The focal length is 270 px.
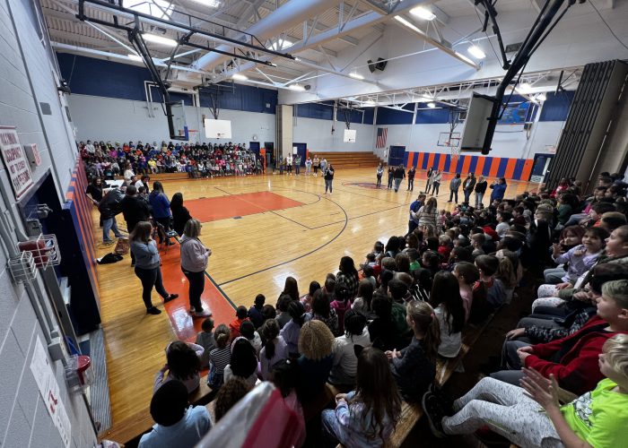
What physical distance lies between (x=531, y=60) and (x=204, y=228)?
10923 mm

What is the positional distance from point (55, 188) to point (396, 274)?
403 centimetres

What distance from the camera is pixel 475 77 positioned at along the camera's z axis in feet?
30.9

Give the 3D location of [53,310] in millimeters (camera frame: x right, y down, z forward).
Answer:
(-1811, 602, 1882)

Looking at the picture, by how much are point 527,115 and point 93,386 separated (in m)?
24.4

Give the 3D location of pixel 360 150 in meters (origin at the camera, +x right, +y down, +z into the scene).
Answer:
(4.69, -7.43, 27.52)

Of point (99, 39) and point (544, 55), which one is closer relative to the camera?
point (544, 55)

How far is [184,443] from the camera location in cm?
147

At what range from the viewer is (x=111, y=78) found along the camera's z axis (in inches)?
554

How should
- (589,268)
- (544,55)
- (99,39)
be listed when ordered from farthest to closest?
(99,39) > (544,55) > (589,268)

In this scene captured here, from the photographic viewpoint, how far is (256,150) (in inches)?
803

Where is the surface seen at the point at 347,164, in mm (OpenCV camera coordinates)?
(3135, -5560, 25234)

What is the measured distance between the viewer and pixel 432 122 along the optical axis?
23.3 m

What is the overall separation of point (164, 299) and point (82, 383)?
2.50 m

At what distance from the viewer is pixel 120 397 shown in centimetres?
274

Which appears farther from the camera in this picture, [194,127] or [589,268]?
[194,127]

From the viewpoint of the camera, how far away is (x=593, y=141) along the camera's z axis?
754cm

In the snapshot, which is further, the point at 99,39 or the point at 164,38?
the point at 99,39

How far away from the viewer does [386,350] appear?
250 centimetres

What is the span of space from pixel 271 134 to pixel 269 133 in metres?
0.21

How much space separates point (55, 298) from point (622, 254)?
4759mm

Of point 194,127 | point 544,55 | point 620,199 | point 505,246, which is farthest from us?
point 194,127

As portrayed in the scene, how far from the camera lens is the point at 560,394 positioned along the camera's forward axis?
1.63 metres
